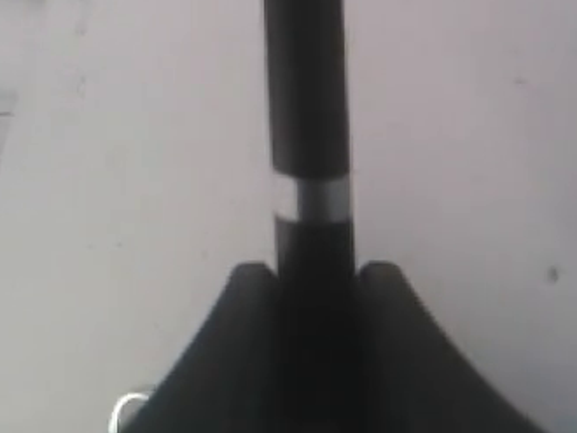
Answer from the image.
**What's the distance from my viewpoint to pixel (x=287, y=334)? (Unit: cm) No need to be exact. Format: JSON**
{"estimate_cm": 10}

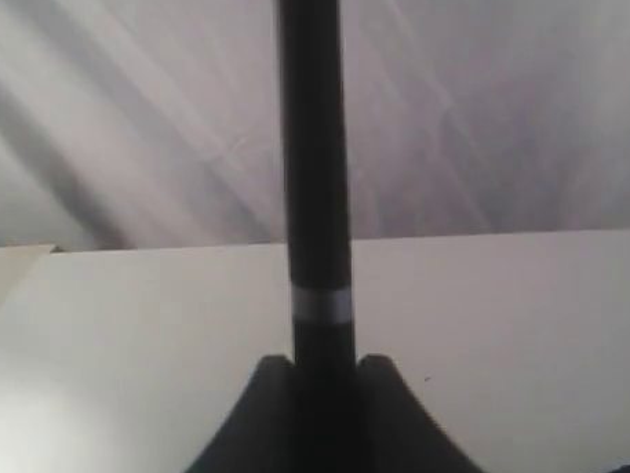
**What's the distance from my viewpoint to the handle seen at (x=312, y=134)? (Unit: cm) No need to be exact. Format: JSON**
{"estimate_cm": 10}

